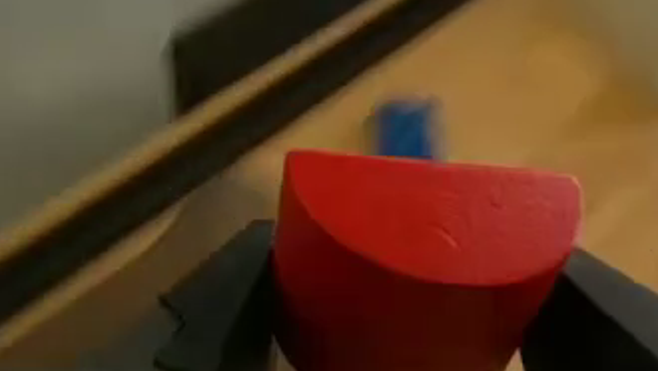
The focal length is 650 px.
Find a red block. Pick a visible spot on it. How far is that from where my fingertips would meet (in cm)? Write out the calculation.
Where the fingertips would meet: pixel (397, 251), depth ≈ 11.0 cm
Red block: pixel (425, 278), depth ≈ 7.0 cm
Ahead = object depth − fingertip depth = 7.0 − 11.0 = -4.0 cm
Right of the fingertips ≈ 0.0 cm
Down from the fingertips ≈ -0.4 cm
Distance = √(ahead² + right² + down²) = √((-4.0)² + 0.0² + (-0.4)²) = 4.0 cm
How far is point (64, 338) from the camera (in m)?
0.272
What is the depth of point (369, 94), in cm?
37.4
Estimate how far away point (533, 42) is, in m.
0.420
